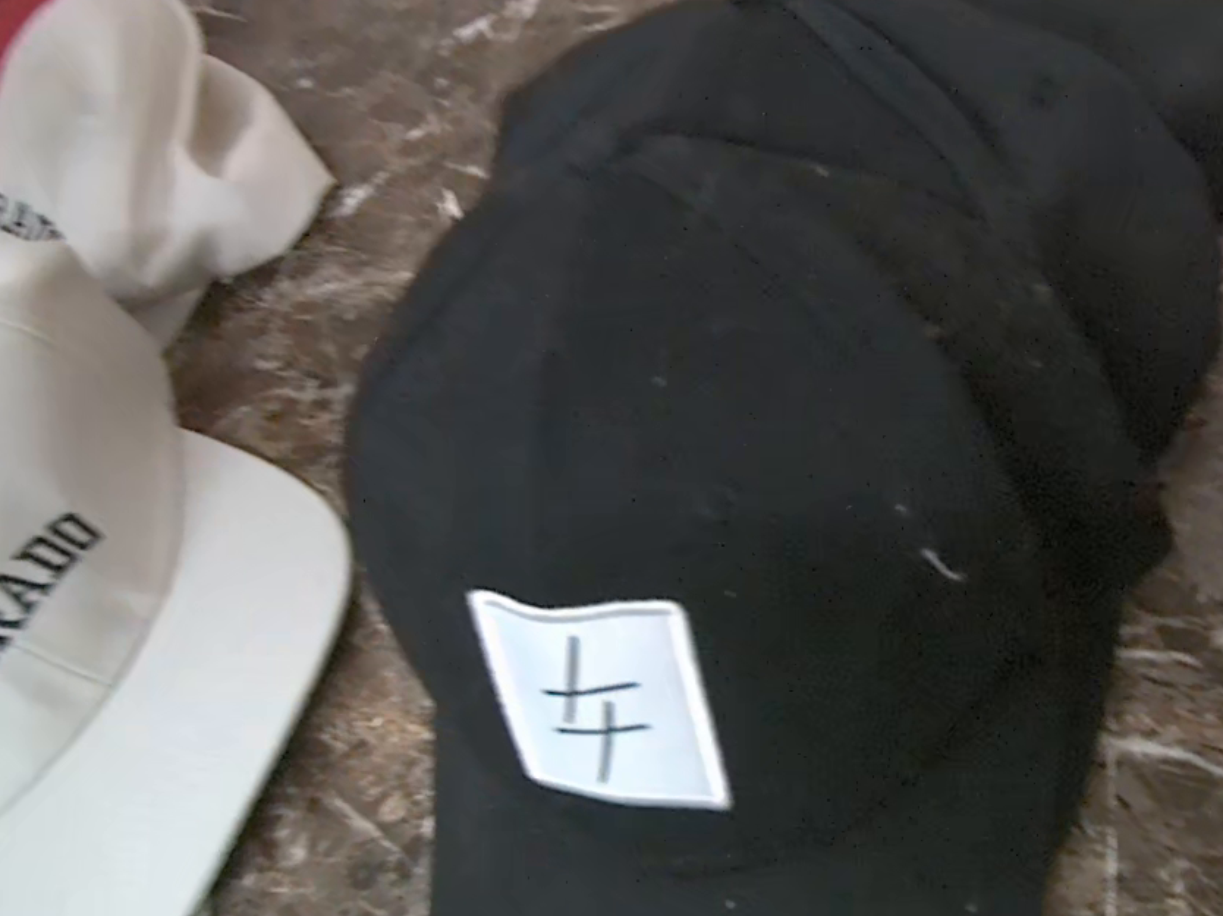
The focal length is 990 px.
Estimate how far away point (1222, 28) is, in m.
0.231
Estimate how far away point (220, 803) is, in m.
0.306
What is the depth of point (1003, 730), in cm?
21.1
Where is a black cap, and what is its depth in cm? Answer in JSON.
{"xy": [783, 377], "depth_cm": 17.5}
